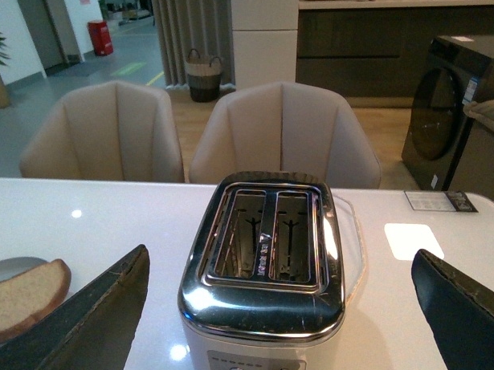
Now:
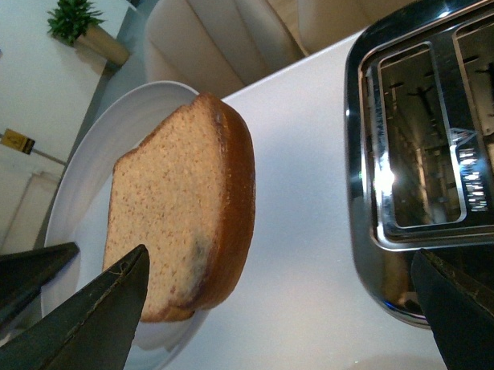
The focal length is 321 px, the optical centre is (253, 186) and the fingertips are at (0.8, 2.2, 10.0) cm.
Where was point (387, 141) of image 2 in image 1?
[225, 233]
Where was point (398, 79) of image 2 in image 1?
[244, 206]
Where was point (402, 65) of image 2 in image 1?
[248, 199]
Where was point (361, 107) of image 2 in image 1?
[218, 209]
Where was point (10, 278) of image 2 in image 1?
out of view
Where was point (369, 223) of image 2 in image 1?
[198, 269]
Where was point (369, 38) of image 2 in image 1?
[236, 177]
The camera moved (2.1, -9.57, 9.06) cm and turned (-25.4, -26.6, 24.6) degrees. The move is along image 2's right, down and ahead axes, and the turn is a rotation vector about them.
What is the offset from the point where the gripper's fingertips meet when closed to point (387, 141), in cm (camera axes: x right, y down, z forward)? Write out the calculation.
Same point in image 1: (225, 233)
Lens distortion: small
Without the rotation = (225, 233) rotated by (25.4, 26.6, -24.6) degrees = (371, 60)
Parallax in y = 60 - 141 = -81 px
Pixels from centre = 60 - 186 = -126 px
Depth = (focal length * move down - pixels from centre * move ahead) / parallax = (321 * (-9.57) - (-126) * 9.06) / (-81) = (-3071.97 - (-1141.56)) / (-81) = -1930.41 / (-81) = 23.8 cm
Right of the camera = (x - centre x) * depth / focal length = (387 - 253) * 23.8 / 321 = 9.9 cm
Down from the camera = (y - centre y) * depth / focal length = (141 - 186) * 23.8 / 321 = -3.3 cm
Offset = (right, down, depth) - fingertips = (9.9, -3.3, 23.8) - (0.8, 2.2, 10.0) = (9.1, -5.5, 13.8) cm
Would closing now pinch that exact spot? no
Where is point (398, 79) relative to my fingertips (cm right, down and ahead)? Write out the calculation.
Same point in image 1: (244, 206)
Lens distortion: small
Without the rotation = (244, 206) rotated by (25.4, 26.6, -24.6) degrees = (382, 19)
Parallax in y = 19 - 79 = -60 px
Pixels from centre = 19 - 186 = -167 px
Depth = (focal length * move down - pixels from centre * move ahead) / parallax = (321 * (-9.57) - (-167) * 9.06) / (-60) = (-3071.97 - (-1513.02)) / (-60) = -1558.95 / (-60) = 26.0 cm
Right of the camera: about 11.9 cm
Down from the camera: about -8.8 cm
Offset = (right, down, depth) - fingertips = (11.9, -8.8, 26.0) - (0.8, 2.2, 10.0) = (11.1, -11.0, 16.0) cm
Would closing now pinch that exact spot? no
